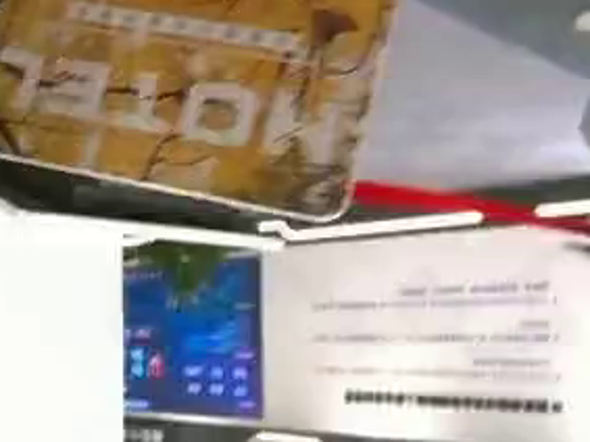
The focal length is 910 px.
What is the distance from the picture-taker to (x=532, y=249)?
23.155 ft

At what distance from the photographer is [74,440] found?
338.8 cm

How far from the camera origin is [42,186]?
115.8 centimetres

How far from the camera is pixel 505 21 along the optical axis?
11.833 ft

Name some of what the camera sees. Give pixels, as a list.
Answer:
- lit screen [192,332]

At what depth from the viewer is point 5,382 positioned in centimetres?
318.5

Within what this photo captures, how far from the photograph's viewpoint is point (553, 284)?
6.968m

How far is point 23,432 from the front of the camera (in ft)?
10.528
